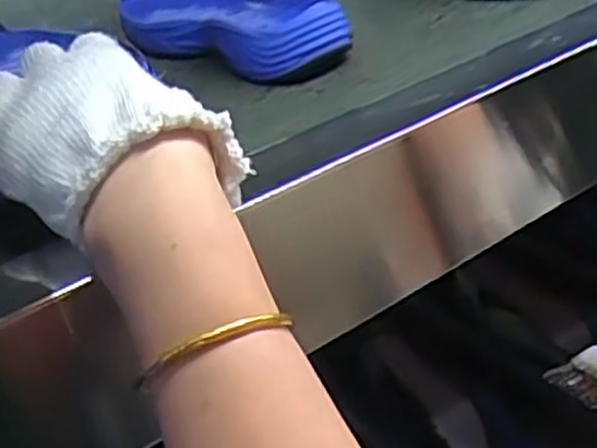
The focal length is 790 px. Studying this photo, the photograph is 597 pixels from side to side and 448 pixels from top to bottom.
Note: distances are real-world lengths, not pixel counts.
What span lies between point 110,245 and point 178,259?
0.032m

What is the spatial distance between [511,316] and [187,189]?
71.1 cm

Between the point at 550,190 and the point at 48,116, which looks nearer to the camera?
the point at 48,116

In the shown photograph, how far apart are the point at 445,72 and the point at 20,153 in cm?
23.8

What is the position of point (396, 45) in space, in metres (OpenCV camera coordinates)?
(0.062, -0.113, 0.515)

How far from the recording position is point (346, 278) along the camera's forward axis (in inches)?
25.68

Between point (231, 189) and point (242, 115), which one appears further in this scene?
point (242, 115)

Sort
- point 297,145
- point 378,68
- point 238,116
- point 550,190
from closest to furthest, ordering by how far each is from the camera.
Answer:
1. point 297,145
2. point 238,116
3. point 378,68
4. point 550,190

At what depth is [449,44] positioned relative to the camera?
50.3 cm

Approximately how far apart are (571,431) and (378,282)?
359 mm

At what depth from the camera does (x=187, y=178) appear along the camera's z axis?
0.956 ft

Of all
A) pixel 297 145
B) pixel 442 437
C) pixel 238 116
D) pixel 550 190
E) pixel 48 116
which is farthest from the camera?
pixel 442 437

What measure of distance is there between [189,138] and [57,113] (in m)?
0.055

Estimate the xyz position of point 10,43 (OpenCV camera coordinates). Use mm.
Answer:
(-200, -125, 557)

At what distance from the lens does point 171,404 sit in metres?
0.263

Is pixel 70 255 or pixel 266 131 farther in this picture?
pixel 266 131

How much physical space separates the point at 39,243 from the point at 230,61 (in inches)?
8.13

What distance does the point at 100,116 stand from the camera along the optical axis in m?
0.312

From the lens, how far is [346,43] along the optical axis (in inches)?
18.92

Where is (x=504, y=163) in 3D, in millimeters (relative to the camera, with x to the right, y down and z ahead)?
(162, -47, 635)

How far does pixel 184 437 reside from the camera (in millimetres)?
257

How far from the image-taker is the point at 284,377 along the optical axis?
0.873ft

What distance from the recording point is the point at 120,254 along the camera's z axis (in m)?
0.289
